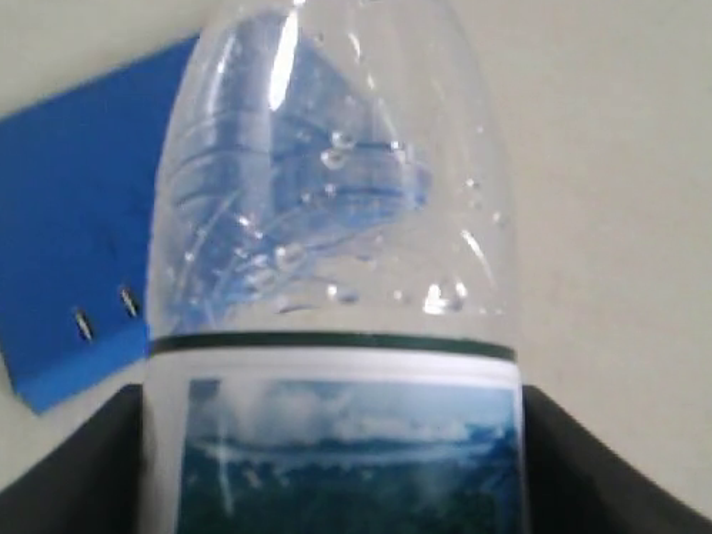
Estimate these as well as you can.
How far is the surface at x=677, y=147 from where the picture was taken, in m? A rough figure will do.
The depth is 0.36 m.

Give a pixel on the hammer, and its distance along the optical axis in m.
I can't answer that: there isn't a hammer in the photo.

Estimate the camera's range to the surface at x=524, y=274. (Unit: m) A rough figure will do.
Looks like 0.32 m.

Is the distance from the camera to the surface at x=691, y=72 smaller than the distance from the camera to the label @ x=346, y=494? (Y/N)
N

